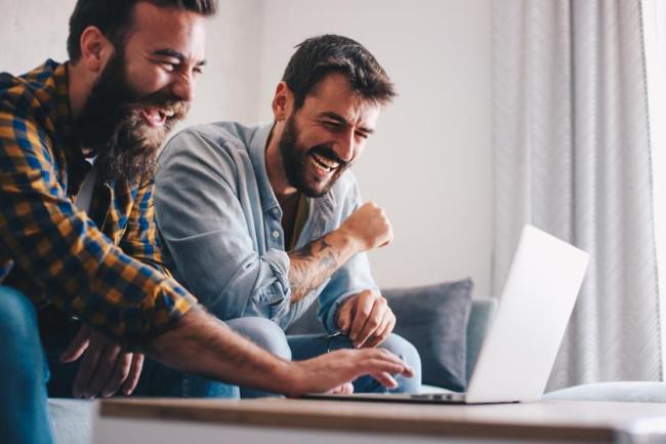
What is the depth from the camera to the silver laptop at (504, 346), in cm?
104.1
